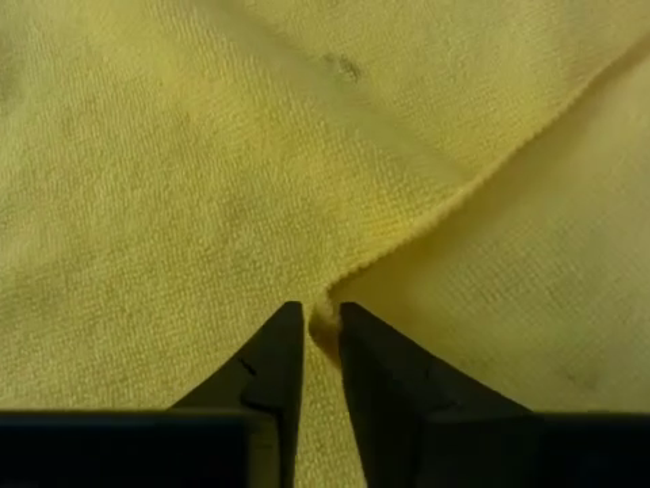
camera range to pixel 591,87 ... 126 millimetres
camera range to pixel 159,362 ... 110 millimetres
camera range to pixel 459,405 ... 60 millimetres
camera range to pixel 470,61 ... 130 millimetres
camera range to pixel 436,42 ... 132 millimetres
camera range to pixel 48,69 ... 128 millimetres
